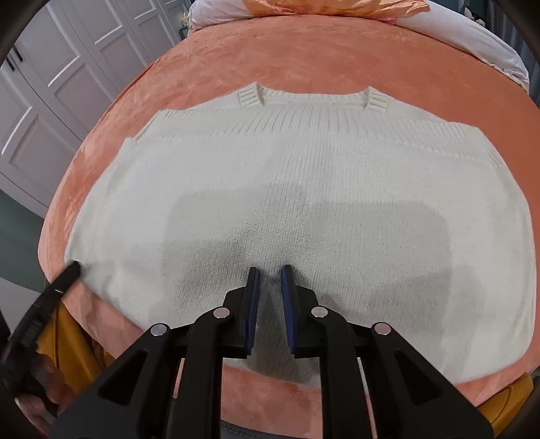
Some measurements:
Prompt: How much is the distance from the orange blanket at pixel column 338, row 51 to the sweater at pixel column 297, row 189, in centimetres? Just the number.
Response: 36.5

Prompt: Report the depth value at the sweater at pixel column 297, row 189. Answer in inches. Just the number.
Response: 5.4

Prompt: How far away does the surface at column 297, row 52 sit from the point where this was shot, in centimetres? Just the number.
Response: 30.4

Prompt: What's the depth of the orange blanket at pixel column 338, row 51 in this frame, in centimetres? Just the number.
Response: 28.9

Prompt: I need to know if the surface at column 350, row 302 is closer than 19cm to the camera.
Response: Yes

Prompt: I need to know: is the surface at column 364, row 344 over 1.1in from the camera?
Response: Yes

